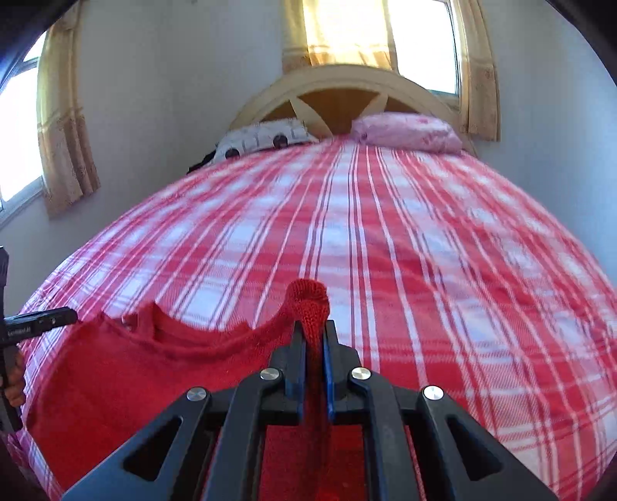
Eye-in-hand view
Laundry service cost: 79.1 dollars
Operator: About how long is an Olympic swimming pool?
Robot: 50 metres
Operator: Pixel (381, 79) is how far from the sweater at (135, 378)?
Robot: About 175.0cm apart.
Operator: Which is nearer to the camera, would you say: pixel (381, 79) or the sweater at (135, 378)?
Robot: the sweater at (135, 378)
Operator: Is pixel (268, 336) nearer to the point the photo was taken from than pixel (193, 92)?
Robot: Yes.
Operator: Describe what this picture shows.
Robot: A black robot gripper pinches a piece of red fabric above a bed with a red and white plaid cover, with pillows, a rounded headboard and curtained windows behind.
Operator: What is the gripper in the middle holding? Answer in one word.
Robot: Fabric
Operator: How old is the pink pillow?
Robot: The photo can't show how old the pillow is.
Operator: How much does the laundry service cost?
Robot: The laundry service costs 79.1 dollars.
